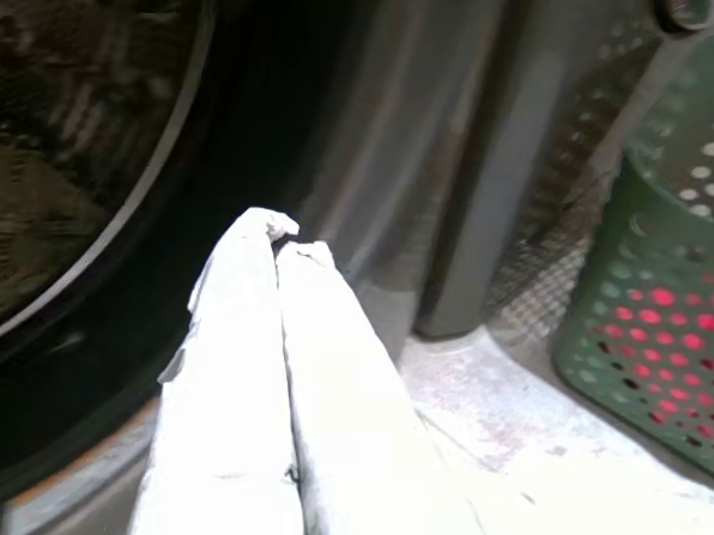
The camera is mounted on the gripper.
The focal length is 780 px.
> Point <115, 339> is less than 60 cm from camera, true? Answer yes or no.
yes
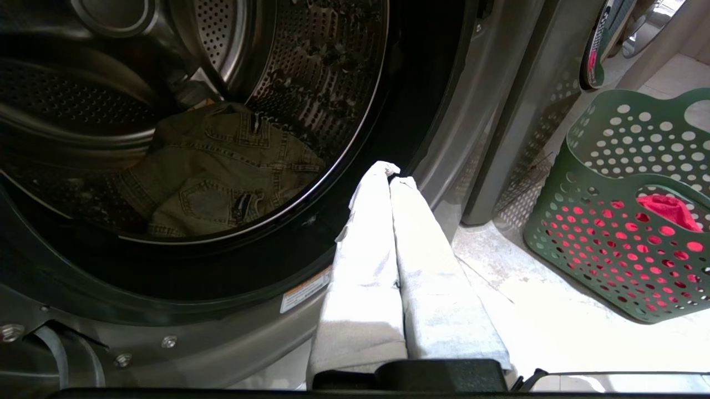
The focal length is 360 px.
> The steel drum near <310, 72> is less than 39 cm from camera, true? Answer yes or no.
no
